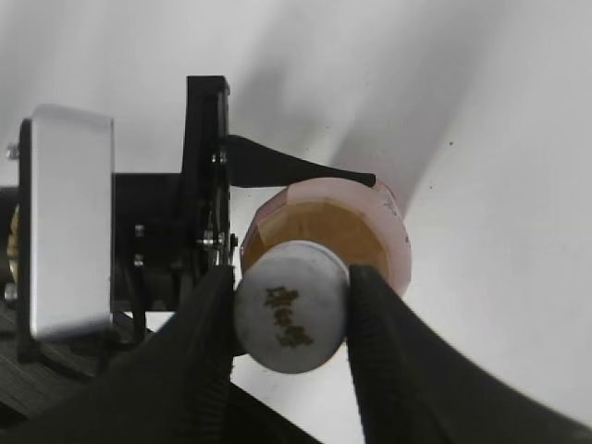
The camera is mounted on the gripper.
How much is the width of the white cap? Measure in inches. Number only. 1.0
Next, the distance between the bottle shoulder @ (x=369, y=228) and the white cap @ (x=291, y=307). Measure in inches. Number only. 2.0
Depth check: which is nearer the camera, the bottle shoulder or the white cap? white cap
